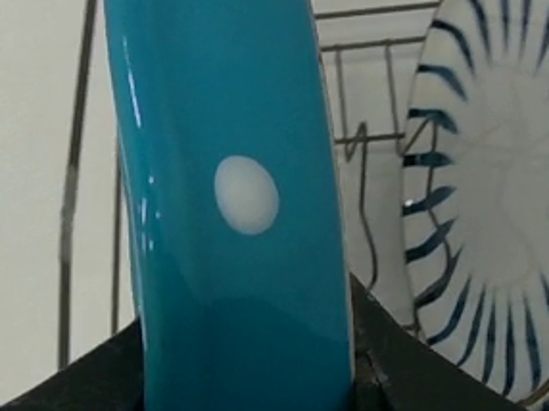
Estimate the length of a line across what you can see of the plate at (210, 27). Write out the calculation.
Physical span ≈ 2.6 cm
Opposite edges: (127, 185), (332, 163)
Span in pixels = √((332 - 127)² + (185 - 163)²) = 206 px
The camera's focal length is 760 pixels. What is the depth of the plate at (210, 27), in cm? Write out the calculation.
Depth = focal length × physical span / span in pixels = 760 × 2.6 / 206 = 9.6 cm
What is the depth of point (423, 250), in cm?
41.4
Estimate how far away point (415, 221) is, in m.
0.427
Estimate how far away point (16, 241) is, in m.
0.471
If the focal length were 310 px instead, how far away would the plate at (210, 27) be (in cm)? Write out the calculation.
Depth = focal length × physical span / span in pixels = 310 × 2.6 / 206 = 3.9 cm
